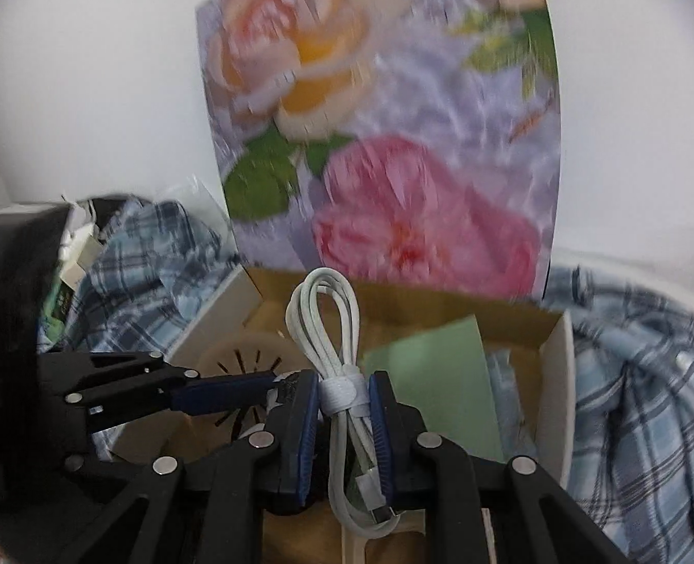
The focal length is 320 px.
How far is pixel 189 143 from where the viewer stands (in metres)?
0.34

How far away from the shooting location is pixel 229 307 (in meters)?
0.24

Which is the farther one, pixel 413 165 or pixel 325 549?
pixel 413 165

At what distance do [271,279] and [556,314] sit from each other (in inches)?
7.91

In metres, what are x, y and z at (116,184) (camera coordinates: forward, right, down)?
(0.480, -0.448, -0.198)

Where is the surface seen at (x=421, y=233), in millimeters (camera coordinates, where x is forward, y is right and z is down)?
(218, 53, -35)

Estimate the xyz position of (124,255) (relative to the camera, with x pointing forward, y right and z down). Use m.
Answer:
(0.310, -0.265, -0.035)

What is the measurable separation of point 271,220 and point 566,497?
0.942 ft

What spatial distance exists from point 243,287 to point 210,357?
0.251ft

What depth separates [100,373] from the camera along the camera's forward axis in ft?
0.37

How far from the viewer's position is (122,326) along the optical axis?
258 mm

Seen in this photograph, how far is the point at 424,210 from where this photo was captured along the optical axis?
0.690 ft

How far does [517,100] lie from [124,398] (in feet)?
0.84

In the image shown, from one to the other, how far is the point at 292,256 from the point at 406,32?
0.21m

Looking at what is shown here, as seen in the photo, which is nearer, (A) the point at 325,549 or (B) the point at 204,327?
(A) the point at 325,549

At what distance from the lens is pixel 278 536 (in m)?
0.13

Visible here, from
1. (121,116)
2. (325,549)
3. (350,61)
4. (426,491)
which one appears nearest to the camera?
(426,491)

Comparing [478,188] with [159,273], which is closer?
[478,188]

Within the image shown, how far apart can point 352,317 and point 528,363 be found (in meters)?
0.12

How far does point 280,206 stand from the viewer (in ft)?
0.89

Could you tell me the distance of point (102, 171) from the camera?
47.5 cm

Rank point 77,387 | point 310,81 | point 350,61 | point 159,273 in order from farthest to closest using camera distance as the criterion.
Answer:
point 159,273 → point 310,81 → point 350,61 → point 77,387

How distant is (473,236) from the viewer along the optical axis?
200mm
